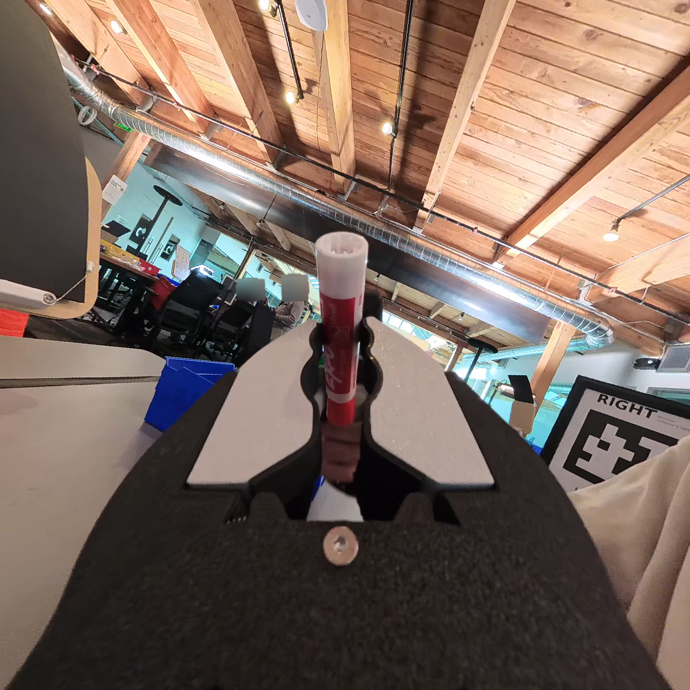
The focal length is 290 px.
From the camera, how far is the spot at pixel (82,320)? Roughly is fine. Spell it out. Answer: three hundred eleven centimetres
what is distance of the spot at pixel (669,158) to the camera
Roughly is fine. Spell it out. Answer: two hundred twenty-five centimetres
the camera and the spot at pixel (74,396) more than 20 centimetres apart? Yes or no? Answer: yes
Tell me: the spot at pixel (335,73) or the spot at pixel (6,82), which is nearer the camera? Answer: the spot at pixel (6,82)
Based on this photo, what's the distance between the spot at pixel (544,342) and the spot at pixel (82,320)? Roughly is fine. Spell it out. Answer: six hundred forty-three centimetres
Depth of the spot at pixel (544,342) from the viewer? Roughly is fine. Spell it out. Answer: four hundred eighty-eight centimetres
